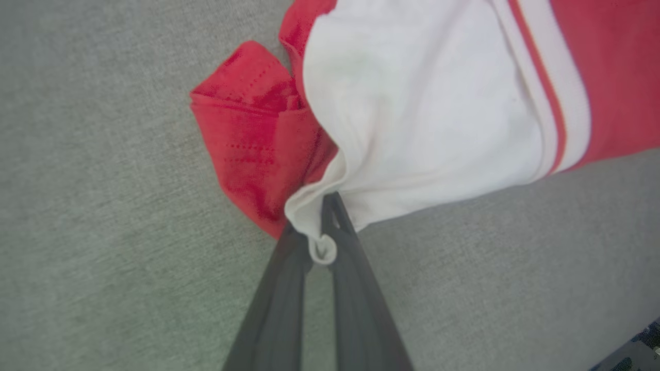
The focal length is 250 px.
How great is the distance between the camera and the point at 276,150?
0.103 meters

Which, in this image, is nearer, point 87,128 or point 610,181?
point 87,128

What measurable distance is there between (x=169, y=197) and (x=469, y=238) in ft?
0.450

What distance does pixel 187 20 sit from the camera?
4.48 inches

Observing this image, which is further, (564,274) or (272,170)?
(564,274)

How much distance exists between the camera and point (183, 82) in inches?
4.36

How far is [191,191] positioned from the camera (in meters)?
0.107

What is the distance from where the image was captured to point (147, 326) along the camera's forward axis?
10.3 cm

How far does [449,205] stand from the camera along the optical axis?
11.9cm

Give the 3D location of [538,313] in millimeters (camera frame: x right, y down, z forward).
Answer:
(109, 71, 125)

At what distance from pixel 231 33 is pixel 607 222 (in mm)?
219

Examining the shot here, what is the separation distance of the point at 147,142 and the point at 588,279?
0.231m

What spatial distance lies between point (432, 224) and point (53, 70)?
7.40 inches

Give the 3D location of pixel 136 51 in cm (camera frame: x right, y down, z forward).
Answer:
(-8.7, -5.6, 11.1)

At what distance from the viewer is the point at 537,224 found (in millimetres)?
124

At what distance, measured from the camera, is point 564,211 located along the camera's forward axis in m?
0.126

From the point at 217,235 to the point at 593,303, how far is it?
0.657 feet

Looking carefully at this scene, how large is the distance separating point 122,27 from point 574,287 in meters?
0.261

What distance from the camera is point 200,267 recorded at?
0.106 metres

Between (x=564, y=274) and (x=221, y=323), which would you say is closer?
(x=221, y=323)

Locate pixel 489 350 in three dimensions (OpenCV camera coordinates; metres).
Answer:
(0.081, 0.088, 0.122)
